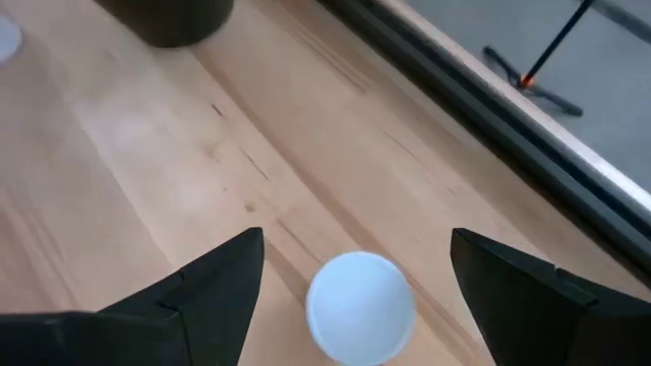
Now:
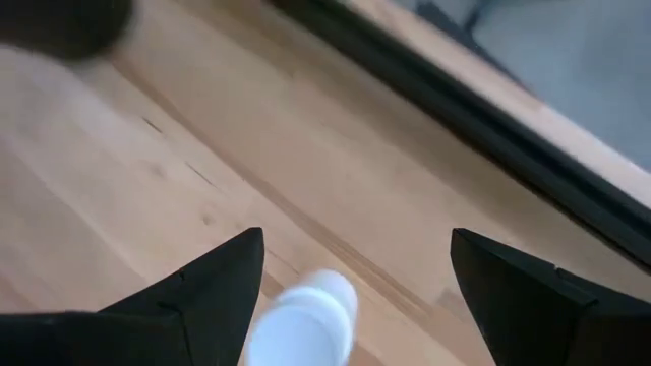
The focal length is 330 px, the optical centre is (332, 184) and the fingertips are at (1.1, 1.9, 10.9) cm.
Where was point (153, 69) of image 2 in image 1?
[230, 62]
